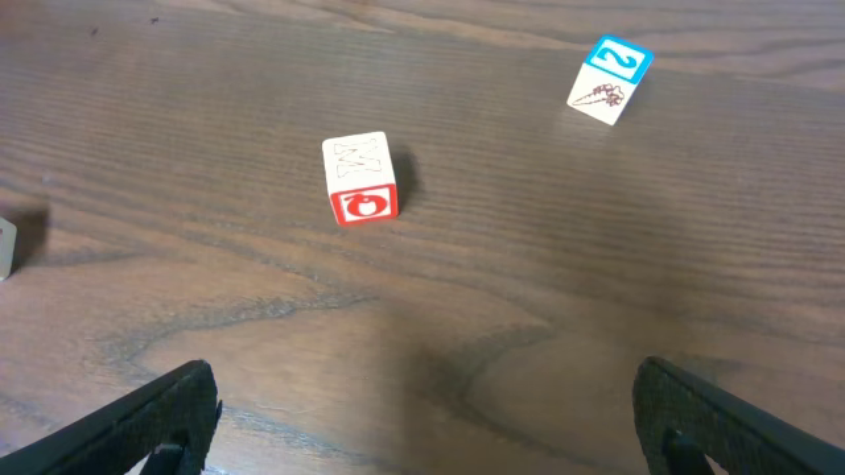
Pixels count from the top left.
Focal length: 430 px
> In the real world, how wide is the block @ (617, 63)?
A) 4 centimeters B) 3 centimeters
B)
